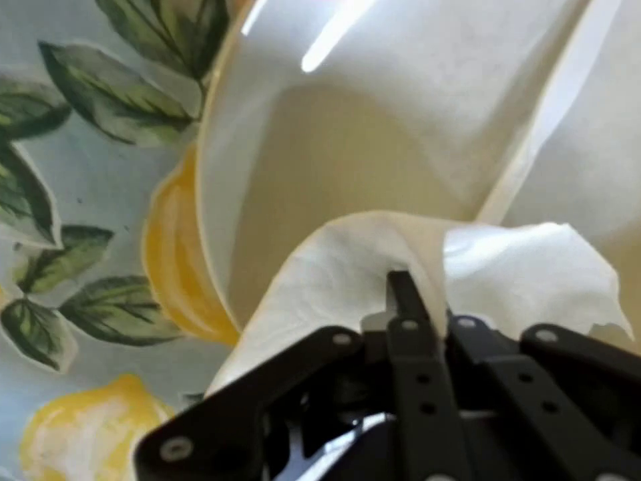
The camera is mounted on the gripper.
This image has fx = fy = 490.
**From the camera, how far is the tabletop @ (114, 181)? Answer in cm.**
16 cm

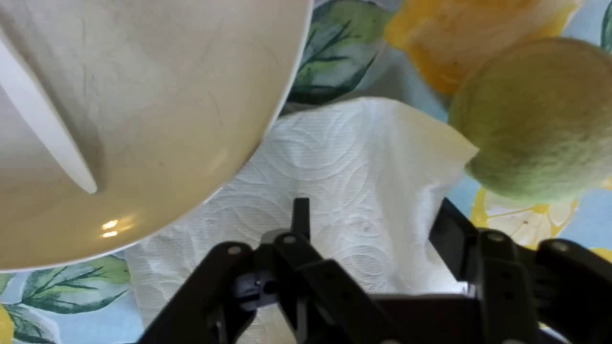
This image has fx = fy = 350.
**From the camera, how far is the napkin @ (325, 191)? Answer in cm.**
18 cm

